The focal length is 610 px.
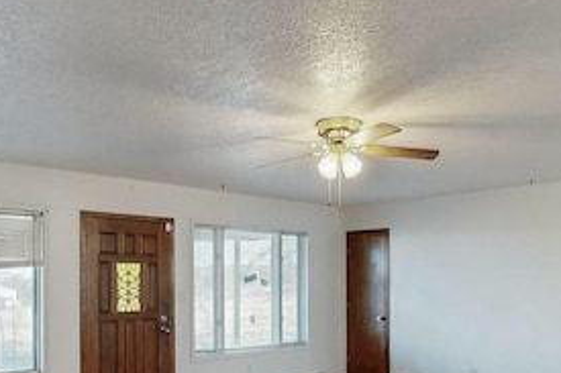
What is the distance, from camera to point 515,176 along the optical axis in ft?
20.4

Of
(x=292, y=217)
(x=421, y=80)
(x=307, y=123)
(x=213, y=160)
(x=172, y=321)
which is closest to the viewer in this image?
(x=421, y=80)

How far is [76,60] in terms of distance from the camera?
2773 mm

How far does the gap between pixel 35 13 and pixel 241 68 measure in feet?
3.26

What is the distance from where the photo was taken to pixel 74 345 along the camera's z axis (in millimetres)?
5172

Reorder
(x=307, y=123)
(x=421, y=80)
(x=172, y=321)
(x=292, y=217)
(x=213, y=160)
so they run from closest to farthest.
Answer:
(x=421, y=80) < (x=307, y=123) < (x=213, y=160) < (x=172, y=321) < (x=292, y=217)

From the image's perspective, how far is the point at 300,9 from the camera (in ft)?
7.83

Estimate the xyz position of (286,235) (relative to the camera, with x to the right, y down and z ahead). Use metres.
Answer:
(0.04, 0.62, 7.65)

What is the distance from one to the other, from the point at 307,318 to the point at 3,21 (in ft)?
19.5

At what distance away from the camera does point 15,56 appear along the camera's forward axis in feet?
8.80

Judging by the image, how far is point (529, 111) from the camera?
390 centimetres

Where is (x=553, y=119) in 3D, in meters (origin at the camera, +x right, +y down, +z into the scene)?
(1.61, -0.37, 4.12)

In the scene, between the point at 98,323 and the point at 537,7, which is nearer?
the point at 537,7

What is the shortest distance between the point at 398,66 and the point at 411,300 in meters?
5.02

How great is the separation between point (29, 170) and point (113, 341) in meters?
1.77

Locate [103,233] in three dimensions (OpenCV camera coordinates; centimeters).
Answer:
(-168, 44, 560)

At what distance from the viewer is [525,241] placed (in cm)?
673

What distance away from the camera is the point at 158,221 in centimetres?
610

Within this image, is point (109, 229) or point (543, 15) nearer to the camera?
point (543, 15)

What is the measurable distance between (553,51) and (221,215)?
4.30 metres

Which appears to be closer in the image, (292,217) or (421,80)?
(421,80)

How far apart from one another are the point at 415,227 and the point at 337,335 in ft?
5.59

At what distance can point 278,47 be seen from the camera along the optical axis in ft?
9.00
